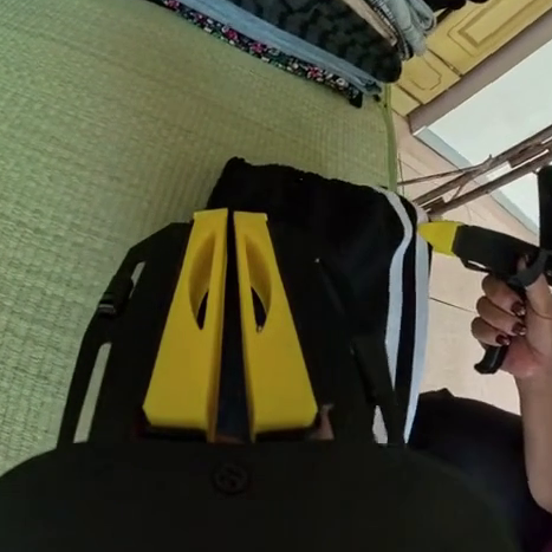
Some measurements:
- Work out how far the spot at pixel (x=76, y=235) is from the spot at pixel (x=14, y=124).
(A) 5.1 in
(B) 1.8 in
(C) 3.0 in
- (A) 5.1 in
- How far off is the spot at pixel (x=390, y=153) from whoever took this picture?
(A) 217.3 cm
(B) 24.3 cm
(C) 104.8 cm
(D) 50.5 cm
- (D) 50.5 cm
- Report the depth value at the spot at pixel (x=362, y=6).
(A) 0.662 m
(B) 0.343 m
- (B) 0.343 m
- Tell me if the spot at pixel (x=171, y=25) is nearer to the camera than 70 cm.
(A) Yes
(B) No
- (A) Yes
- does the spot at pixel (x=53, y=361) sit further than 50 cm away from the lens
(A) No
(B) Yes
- (A) No
